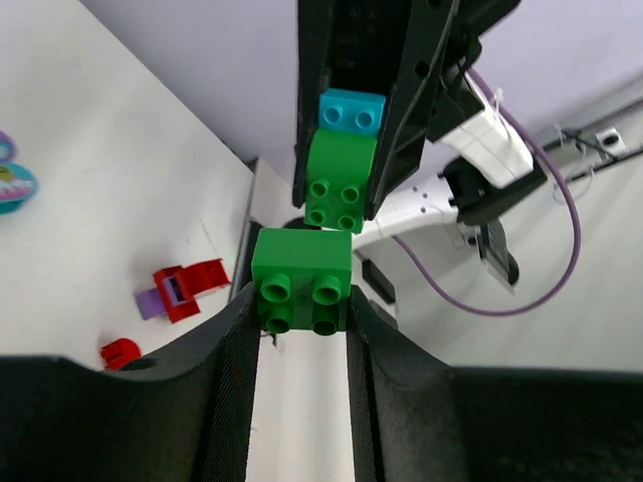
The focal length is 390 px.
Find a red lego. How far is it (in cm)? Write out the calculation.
Pixel: (122, 351)
Edges: (103, 362), (136, 344)
Span in the image = √((136 - 103)² + (362 - 344)²) = 38 px
Physical span ≈ 3.7 cm
Distance = focal length × physical span / span in the image = 390 × 3.7 / 38 = 38.0 cm
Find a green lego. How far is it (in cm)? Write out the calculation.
Pixel: (302, 266)
Edges: (298, 328), (303, 230)
Span in the image = √((303 - 298)² + (328 - 230)²) = 98 px
Physical span ≈ 3.3 cm
Distance = focal length × physical span / span in the image = 390 × 3.3 / 98 = 13.1 cm
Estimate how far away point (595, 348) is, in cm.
146.3
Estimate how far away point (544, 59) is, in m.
0.701
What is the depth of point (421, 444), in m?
0.049
